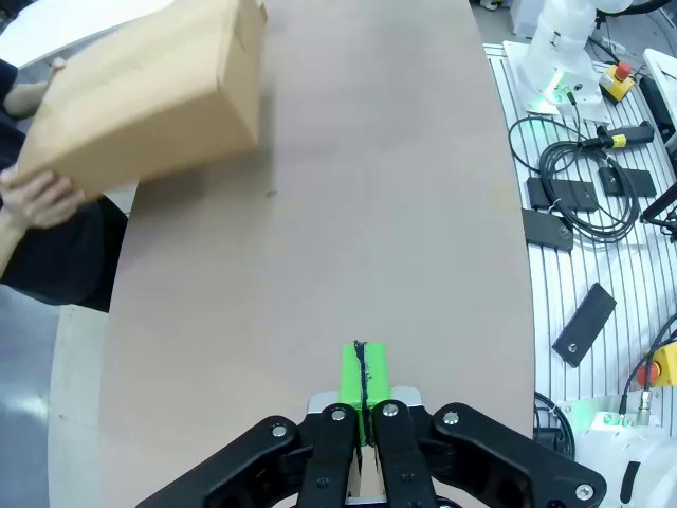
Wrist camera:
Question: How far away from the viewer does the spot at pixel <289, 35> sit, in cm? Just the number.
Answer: 65.9

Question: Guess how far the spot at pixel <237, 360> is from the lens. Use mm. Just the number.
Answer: 468

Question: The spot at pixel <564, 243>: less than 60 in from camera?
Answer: yes

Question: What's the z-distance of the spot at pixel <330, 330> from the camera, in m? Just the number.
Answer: 0.470

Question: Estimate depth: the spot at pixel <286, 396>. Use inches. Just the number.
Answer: 17.7

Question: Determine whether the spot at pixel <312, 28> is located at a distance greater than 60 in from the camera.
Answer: no

